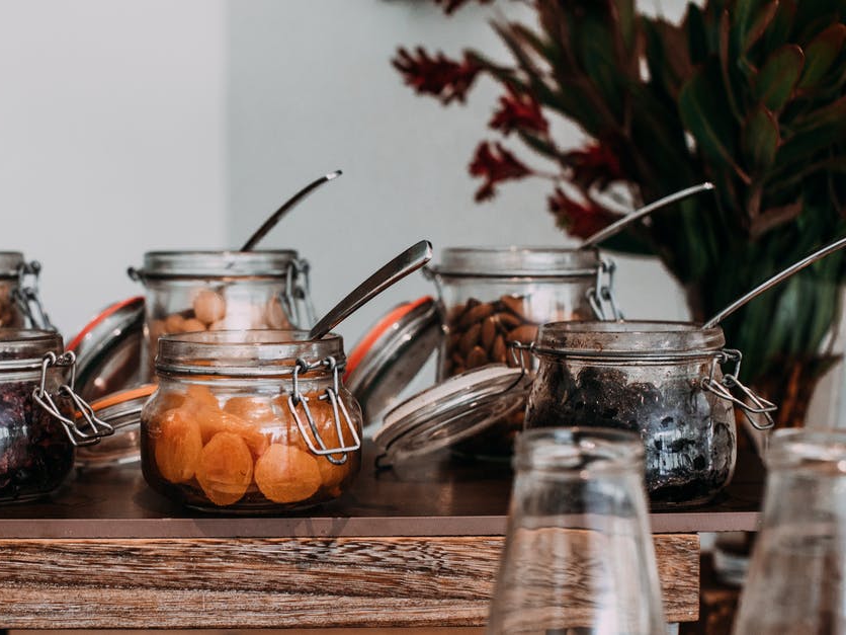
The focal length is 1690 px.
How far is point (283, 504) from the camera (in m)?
0.841
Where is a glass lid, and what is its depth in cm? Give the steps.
Pixel: (450, 411)
Endpoints: (378, 447), (526, 376)
Span in the image = √((526 − 378)² + (447 − 376)²) = 164 px
Physical span ≈ 9.1 cm
Depth = focal length × physical span / span in the image = 1690 × 9.1 / 164 = 93.8 cm
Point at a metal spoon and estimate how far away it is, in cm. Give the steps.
Pixel: (642, 213)
Endpoints: (580, 245), (708, 181)
Span in the image = √((708 − 580)² + (245 − 181)²) = 143 px
Physical span ≈ 8.4 cm
Depth = focal length × physical span / span in the image = 1690 × 8.4 / 143 = 99.3 cm
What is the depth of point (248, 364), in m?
0.835
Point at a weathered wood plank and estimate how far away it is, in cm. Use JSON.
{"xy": [209, 582], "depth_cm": 84.3}
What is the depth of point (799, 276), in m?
1.102
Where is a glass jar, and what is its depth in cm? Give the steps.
Pixel: (650, 397)
Endpoints: (535, 343), (735, 441)
Span in the image = √((735 − 535)² + (441 − 343)²) = 223 px
Physical span ≈ 11.1 cm
Depth = focal length × physical span / span in the image = 1690 × 11.1 / 223 = 84.1 cm
